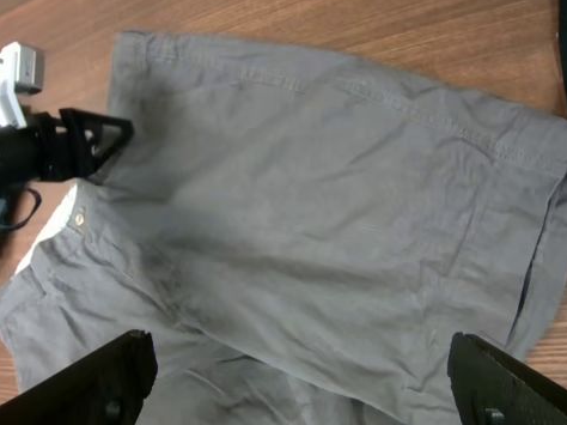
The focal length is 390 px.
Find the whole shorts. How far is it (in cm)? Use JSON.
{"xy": [317, 210], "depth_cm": 37.3}
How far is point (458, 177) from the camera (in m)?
0.331
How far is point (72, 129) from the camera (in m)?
0.363
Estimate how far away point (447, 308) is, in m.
0.324
